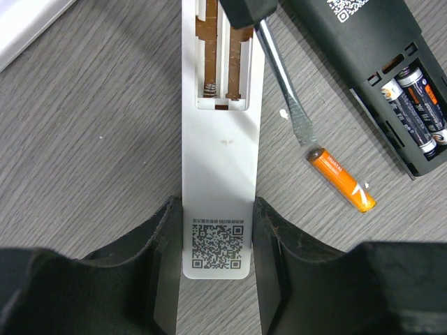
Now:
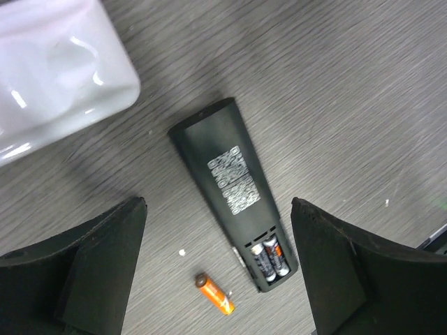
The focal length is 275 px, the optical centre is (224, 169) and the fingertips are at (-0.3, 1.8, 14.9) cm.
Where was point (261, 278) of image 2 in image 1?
[412, 145]
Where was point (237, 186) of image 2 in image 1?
out of view
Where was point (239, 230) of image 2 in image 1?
[355, 51]
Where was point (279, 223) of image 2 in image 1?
[422, 41]
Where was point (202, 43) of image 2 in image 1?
out of view
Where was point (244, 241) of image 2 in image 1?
[366, 71]
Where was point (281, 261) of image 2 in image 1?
[440, 114]
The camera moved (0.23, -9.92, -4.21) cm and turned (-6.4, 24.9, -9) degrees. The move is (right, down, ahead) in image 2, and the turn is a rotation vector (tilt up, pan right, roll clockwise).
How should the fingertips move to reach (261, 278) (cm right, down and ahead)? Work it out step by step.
In image 1: (412, 145)
Lens distortion: small
Corrected for the turn = (412, 145) rotated by (6.4, -24.9, 9) degrees = (274, 137)
Shift in y = 137 - 278 = -141 px
Pixels from centre = 137 - 169 = -32 px
Depth = (focal length * move down - pixels from centre * move ahead) / shift = (275 * (-9.92) - (-32) * (-4.21)) / (-141) = (-2728 - 134.72) / (-141) = -2862.72 / (-141) = 20.3 cm
Right of the camera = (x - centre x) * depth / focal length = (261 - 224) * 20.3 / 275 = 2.7 cm
Down from the camera = (y - centre y) * depth / focal length = (278 - 169) * 20.3 / 275 = 8.0 cm
Offset = (right, down, depth) - fingertips = (2.7, 8.0, 20.3) - (-0.3, 1.8, 14.9) = (3.0, 6.2, 5.4) cm
Between the fingers? no
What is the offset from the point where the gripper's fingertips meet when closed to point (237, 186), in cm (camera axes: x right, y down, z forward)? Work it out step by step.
In image 1: out of view, so can't triangulate
Depth: about 16.0 cm
Right of the camera = (x - centre x) * depth / focal length = (237 - 224) * 16.0 / 275 = 0.8 cm
Down from the camera = (y - centre y) * depth / focal length = (186 - 169) * 16.0 / 275 = 1.0 cm
Offset = (right, down, depth) - fingertips = (0.8, 1.0, 16.0) - (-0.3, 1.8, 14.9) = (1.1, -0.8, 1.1) cm
Between the fingers? maybe
